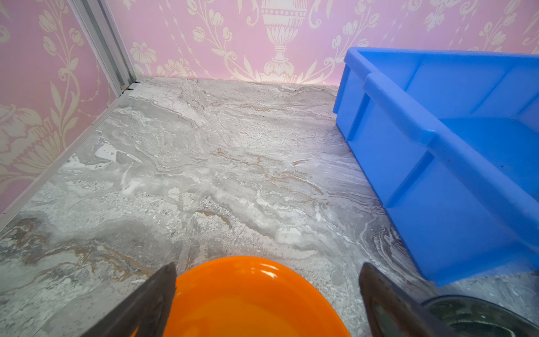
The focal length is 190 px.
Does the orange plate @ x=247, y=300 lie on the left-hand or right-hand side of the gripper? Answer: left
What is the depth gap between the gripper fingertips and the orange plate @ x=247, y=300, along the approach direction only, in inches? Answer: 0.6
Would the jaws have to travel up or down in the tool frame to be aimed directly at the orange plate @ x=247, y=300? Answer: down
